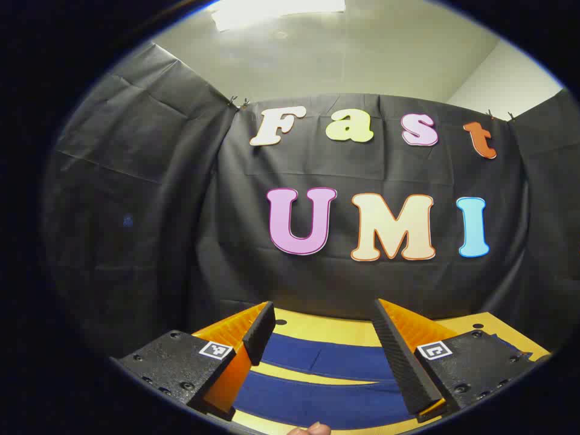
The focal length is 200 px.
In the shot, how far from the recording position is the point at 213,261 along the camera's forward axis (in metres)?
0.934

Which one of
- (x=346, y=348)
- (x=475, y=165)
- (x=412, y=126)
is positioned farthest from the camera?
(x=412, y=126)

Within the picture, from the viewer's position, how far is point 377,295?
0.638 meters

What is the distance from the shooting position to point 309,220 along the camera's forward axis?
77.4cm

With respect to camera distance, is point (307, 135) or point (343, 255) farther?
point (307, 135)

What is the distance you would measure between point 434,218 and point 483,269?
1.238ft

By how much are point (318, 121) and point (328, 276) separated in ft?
2.741

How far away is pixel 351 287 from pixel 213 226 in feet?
2.400

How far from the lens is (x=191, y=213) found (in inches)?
36.11

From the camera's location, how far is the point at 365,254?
2.199ft

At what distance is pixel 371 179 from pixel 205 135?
91.8 centimetres

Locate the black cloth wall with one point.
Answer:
(139, 211)

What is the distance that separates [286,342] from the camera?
1.694 ft

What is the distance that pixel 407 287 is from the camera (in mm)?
599

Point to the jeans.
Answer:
[326,399]

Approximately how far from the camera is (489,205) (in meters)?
0.500

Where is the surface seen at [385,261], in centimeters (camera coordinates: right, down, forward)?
(35.3, 18.9, 64.2)

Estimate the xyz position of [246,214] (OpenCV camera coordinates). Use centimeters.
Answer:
(-20.3, -1.4, 87.6)

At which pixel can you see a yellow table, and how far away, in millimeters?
(326, 326), 644 millimeters

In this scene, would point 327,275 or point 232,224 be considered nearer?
point 327,275
